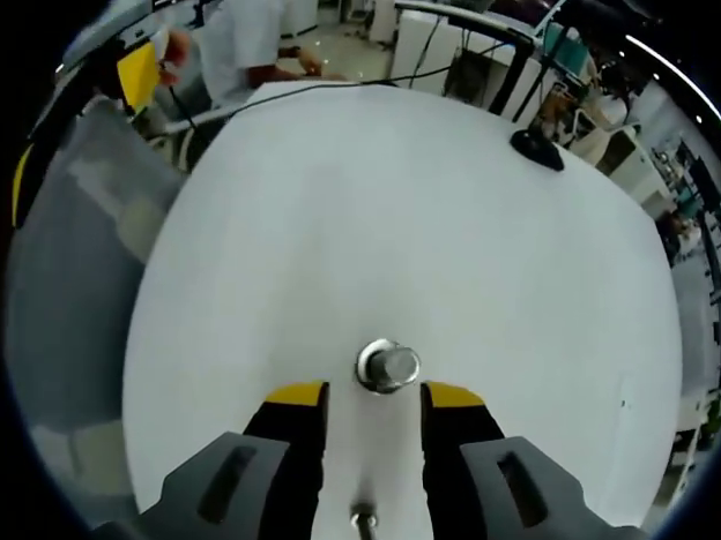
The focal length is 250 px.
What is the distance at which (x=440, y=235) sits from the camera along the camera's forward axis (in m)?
0.207

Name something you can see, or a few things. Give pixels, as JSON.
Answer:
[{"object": "large steel upright bolt", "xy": [388, 366]}]

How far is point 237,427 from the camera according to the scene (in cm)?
13.5

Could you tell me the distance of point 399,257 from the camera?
19.6 centimetres

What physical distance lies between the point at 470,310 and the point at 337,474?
16.4 centimetres

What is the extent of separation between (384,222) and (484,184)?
0.448 feet

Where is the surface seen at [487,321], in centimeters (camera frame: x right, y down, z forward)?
(10.4, 4.2, 18.0)

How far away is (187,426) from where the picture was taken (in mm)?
127

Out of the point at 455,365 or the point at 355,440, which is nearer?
the point at 355,440

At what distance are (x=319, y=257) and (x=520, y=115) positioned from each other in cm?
201.7

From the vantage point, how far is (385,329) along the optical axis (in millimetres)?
173

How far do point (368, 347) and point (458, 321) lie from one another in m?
0.075

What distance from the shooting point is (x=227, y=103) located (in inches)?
19.73

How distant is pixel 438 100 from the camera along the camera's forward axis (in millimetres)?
311

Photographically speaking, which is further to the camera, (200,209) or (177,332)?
(200,209)

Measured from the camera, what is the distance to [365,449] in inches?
5.41

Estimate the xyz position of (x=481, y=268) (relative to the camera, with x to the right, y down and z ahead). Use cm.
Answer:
(10.6, -0.2, 19.8)

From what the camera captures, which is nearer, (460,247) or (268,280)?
(268,280)
